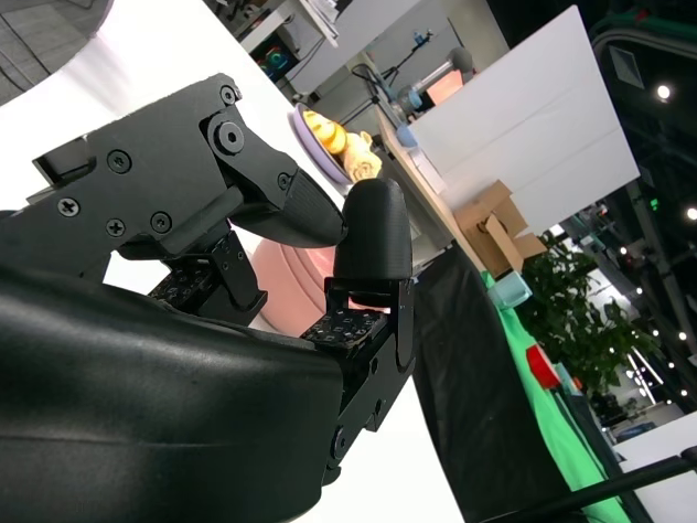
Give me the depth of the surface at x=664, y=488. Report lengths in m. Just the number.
1.5

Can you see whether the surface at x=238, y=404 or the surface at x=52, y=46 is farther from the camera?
surface at x=52, y=46

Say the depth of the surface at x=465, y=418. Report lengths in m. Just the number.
0.9

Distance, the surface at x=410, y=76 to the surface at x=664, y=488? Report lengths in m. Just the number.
3.0

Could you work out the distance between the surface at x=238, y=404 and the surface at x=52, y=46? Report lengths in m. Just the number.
1.9

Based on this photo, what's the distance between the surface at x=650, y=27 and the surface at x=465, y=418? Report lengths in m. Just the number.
3.4

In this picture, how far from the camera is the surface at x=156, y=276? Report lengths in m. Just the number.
0.3

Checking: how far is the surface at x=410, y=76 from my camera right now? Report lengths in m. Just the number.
3.3

